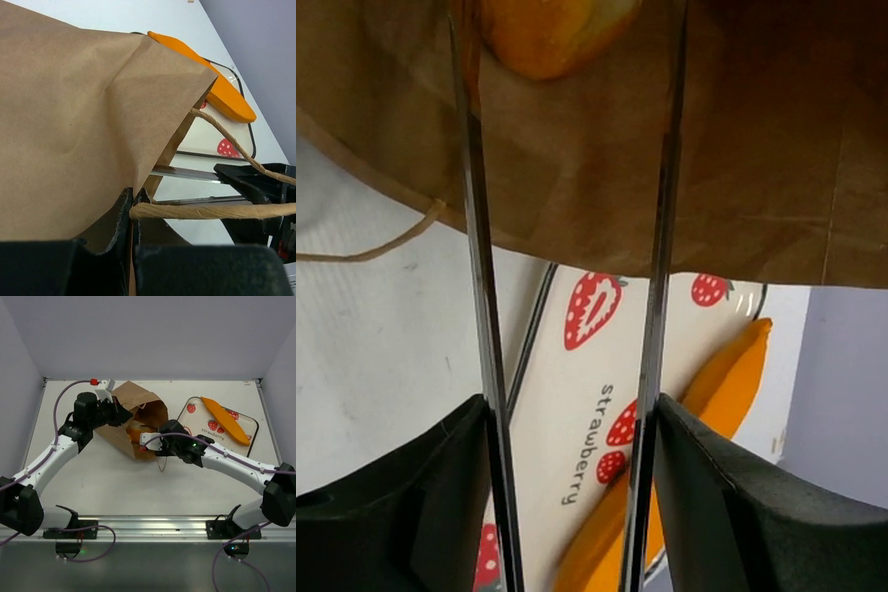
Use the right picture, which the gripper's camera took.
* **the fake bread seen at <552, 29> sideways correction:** 0.006 metres left
